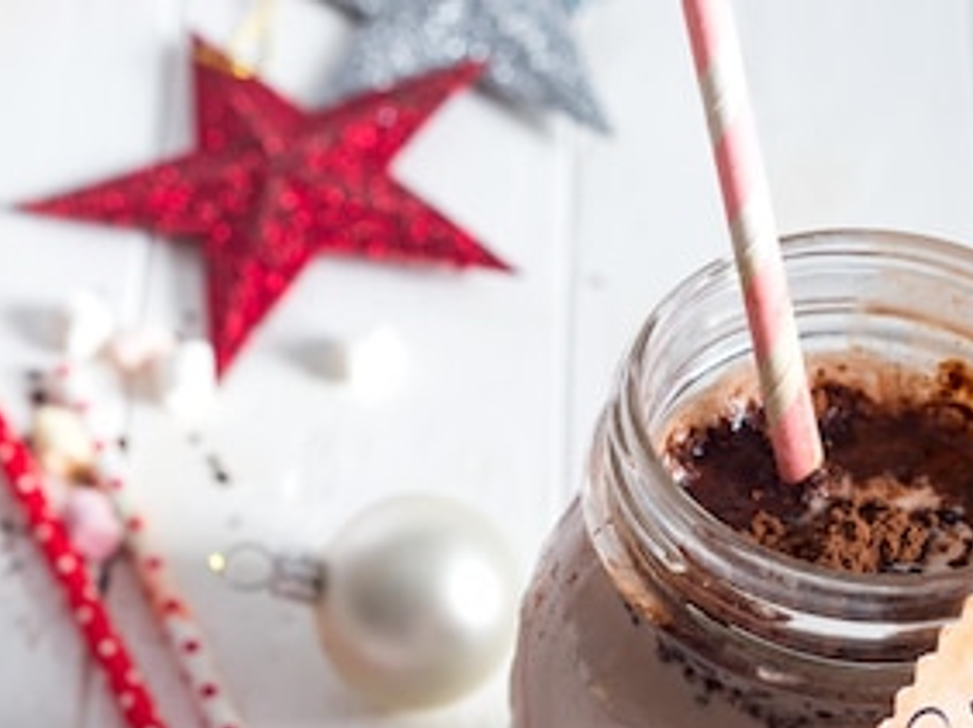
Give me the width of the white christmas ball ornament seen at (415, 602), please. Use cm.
About 3.6 cm
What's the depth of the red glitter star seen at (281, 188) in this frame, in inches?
About 27.7 in
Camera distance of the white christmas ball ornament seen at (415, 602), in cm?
About 62.5 cm
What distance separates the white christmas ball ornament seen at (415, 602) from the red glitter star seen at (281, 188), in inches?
About 4.6 in
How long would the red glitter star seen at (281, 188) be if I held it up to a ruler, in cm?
About 9.0 cm
